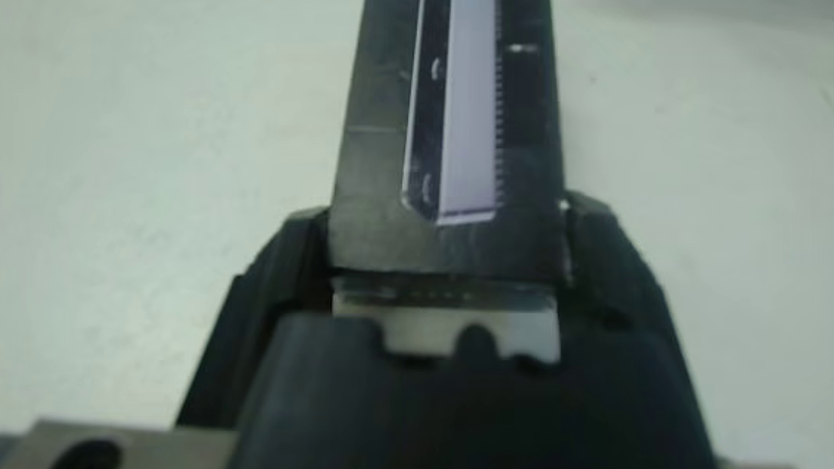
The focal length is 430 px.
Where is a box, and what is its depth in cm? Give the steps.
Location: (448, 191)
Edge pixels: (346, 109), (556, 113)
Apparent size = sqrt((556 - 346)^2 + (113 - 109)^2) = 210 px
True size ≈ 5.5 cm
Distance = focal length * true size / apparent size = 430 * 5.5 / 210 = 11.3 cm
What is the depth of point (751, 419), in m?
0.11
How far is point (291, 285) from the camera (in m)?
0.08
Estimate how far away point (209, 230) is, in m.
0.12
